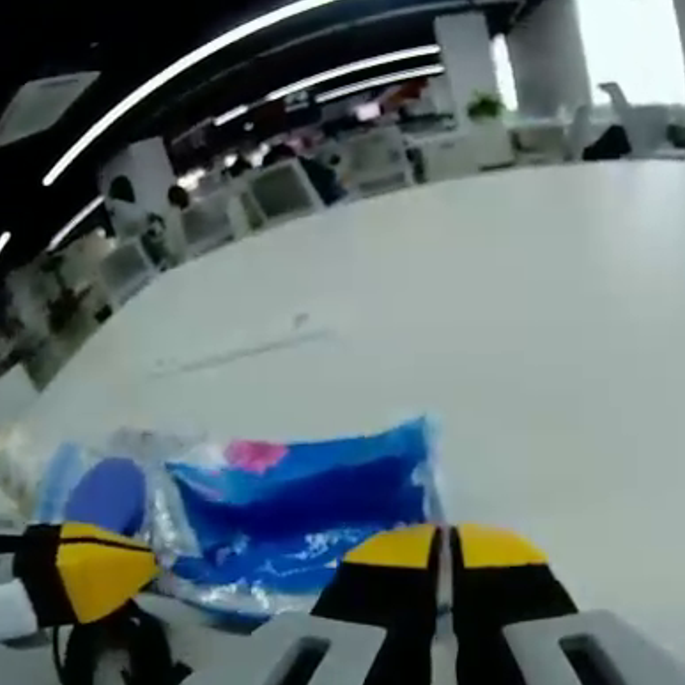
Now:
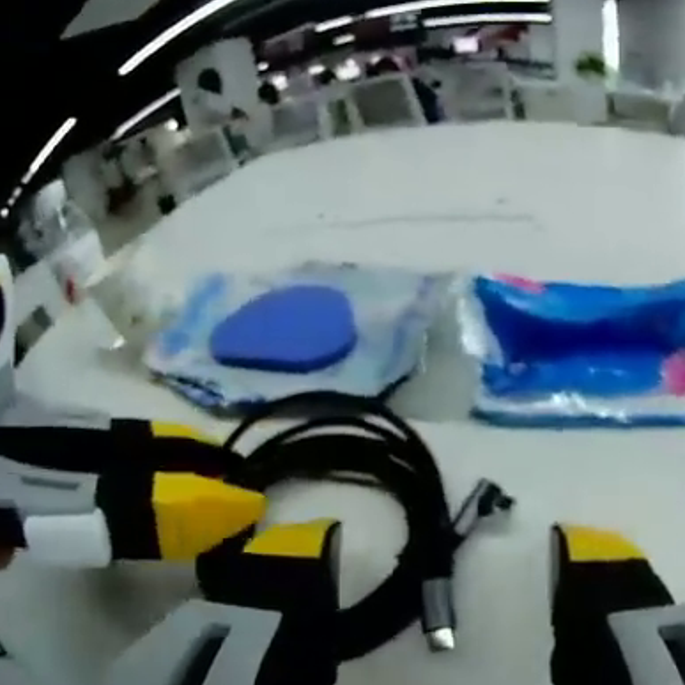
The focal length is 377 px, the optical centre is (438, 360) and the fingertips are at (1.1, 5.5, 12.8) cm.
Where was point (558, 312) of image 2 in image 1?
[227, 496]
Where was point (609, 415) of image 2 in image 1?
[289, 611]
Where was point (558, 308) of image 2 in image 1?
[227, 491]
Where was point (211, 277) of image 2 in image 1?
[65, 449]
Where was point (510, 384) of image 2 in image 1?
[206, 576]
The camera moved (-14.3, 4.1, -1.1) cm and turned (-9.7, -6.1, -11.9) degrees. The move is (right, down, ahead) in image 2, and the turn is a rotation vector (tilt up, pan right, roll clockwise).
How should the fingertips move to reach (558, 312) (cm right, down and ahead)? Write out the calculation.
In image 1: (227, 496)
Lens distortion: too large to triangulate
Depth ≈ 17.6 cm
Right of the camera ≈ 5.8 cm
Down from the camera ≈ -2.4 cm
Offset = (right, down, depth) - fingertips = (5.8, -2.4, 17.6) - (1.1, 5.5, 12.8) = (4.7, -7.9, 4.8) cm
Between the fingers? no
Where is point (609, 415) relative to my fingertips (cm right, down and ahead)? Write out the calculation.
In image 1: (289, 611)
Lens distortion: too large to triangulate
Depth ≈ 15.9 cm
Right of the camera ≈ 7.8 cm
Down from the camera ≈ 2.5 cm
Offset = (right, down, depth) - fingertips = (7.8, 2.5, 15.9) - (1.1, 5.5, 12.8) = (6.7, -3.0, 3.1) cm
Between the fingers? no
